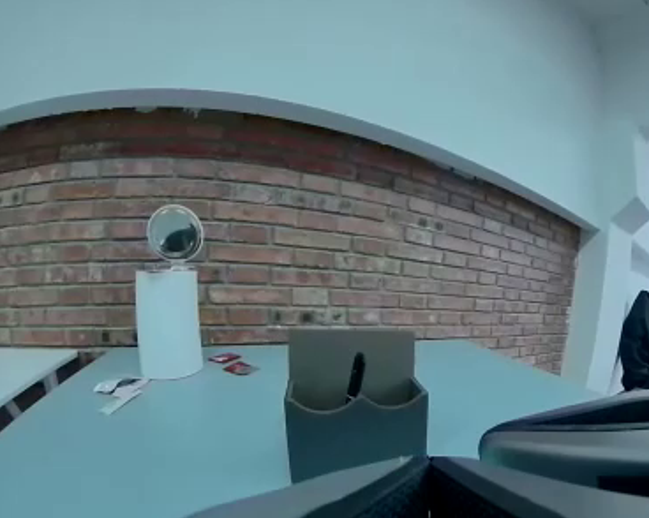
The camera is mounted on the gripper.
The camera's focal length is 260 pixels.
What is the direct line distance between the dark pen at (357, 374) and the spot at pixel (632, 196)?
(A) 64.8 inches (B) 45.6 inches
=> (A)
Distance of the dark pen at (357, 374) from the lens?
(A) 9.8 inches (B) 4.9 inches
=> (A)
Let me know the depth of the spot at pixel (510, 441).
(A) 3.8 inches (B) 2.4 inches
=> (B)
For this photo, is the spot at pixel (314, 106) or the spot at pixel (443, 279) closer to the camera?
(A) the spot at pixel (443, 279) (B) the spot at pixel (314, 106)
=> (B)
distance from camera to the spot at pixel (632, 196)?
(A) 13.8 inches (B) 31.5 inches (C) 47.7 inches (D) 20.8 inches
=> (B)
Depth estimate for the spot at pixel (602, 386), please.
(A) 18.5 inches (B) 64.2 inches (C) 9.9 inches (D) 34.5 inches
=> (D)
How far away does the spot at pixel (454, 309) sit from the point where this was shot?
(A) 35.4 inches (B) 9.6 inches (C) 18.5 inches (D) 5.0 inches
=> (A)
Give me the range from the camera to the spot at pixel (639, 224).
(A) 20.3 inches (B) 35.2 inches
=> (B)
